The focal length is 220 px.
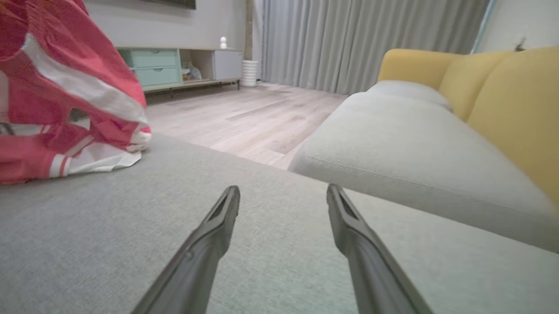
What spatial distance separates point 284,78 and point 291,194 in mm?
3755

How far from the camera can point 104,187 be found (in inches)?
10.16

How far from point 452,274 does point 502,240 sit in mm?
132

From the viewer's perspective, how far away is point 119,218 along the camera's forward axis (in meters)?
0.21

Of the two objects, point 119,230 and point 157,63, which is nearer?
point 119,230

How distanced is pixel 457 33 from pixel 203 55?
3027 millimetres

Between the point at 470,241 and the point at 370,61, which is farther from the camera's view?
the point at 370,61

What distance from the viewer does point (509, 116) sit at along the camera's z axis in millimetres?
733

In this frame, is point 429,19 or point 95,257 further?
point 429,19

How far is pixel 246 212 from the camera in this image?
23.6 centimetres

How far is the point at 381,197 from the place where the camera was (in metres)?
0.44

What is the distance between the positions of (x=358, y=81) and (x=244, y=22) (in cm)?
188.3

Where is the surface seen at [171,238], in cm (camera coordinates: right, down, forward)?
(-9.8, 5.8, 19.5)

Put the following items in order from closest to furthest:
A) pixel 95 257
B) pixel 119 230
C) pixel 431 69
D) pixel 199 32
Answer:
pixel 95 257, pixel 119 230, pixel 431 69, pixel 199 32

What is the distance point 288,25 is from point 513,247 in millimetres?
3894

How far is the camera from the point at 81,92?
0.826 feet

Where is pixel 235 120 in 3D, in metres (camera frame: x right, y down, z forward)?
(-0.367, -0.453, 1.788)

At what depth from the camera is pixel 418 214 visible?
0.925 feet

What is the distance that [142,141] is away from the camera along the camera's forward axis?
34.8 cm

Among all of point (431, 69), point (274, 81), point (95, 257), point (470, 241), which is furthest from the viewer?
point (274, 81)

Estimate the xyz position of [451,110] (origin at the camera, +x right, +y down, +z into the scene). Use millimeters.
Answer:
(1102, -416, 1354)

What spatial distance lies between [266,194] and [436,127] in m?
0.68

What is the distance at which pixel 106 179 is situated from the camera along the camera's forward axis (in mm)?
274
